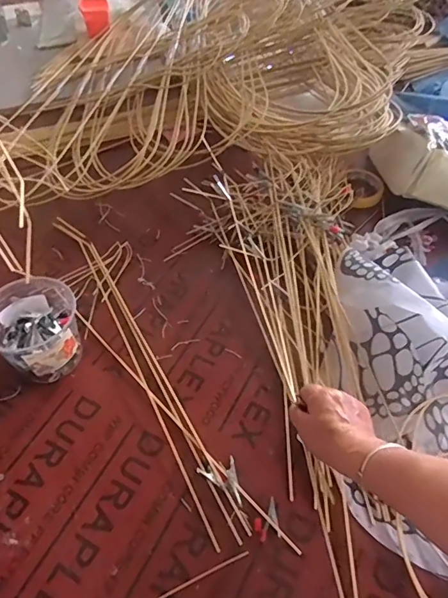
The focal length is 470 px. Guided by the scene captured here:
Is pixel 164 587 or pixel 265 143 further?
pixel 265 143

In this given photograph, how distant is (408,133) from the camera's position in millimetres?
824

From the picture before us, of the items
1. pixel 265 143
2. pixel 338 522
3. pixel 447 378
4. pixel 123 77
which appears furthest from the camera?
pixel 123 77

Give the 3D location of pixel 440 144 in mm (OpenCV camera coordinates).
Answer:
(358, -257, 781)

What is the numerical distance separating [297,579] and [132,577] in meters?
0.178

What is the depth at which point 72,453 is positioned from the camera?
59.0cm

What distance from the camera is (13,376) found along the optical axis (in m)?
0.646

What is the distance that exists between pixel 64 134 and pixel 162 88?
23.1 centimetres

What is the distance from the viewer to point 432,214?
33.85 inches

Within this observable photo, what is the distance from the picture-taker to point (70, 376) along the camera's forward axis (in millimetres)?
658

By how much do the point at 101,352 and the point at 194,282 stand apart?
0.617ft

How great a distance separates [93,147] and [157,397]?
0.534m

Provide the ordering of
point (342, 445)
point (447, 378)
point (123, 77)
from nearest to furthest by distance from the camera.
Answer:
point (342, 445) → point (447, 378) → point (123, 77)

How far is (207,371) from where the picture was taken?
0.664 m

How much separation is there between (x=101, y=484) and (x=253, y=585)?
0.207 metres

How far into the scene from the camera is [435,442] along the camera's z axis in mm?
588

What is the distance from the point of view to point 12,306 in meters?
0.644

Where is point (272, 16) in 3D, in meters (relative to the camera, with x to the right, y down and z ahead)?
(0.098, -0.574, 0.959)

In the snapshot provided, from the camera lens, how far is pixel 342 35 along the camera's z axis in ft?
3.027

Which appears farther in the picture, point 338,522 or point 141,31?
point 141,31

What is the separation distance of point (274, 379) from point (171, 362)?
148 mm

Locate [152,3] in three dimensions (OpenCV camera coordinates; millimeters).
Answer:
(-201, -832, 1326)
